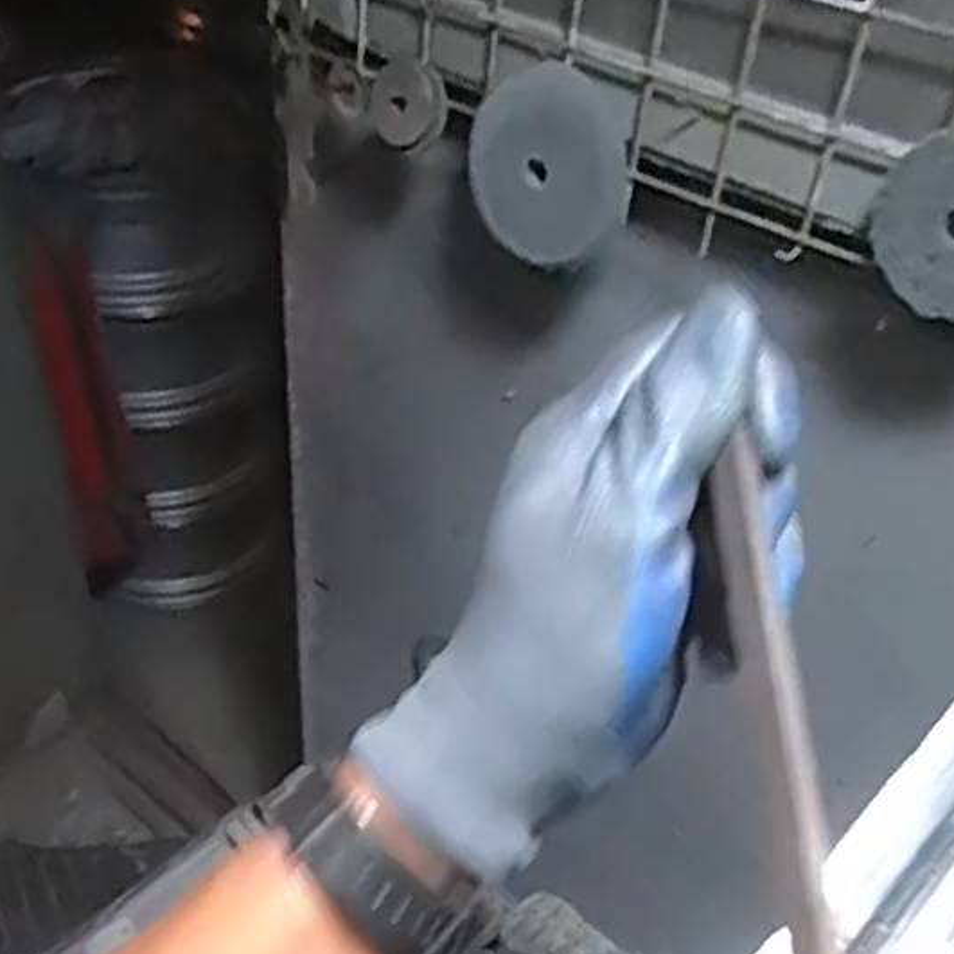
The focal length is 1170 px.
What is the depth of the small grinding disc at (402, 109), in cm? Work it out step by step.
Opposite edges: (404, 55), (404, 152)
True size ≈ 6.0 cm
Apparent size = 152 − 55 = 97 px
Distance = focal length × true size / apparent size = 1170 × 6.0 / 97 = 72.4 cm
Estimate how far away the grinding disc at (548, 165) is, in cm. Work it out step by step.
Opposite edges: (548, 60), (548, 270)
True size ≈ 12.2 cm
Apparent size = 270 − 60 = 210 px
Distance = focal length × true size / apparent size = 1170 × 12.2 / 210 = 68.0 cm
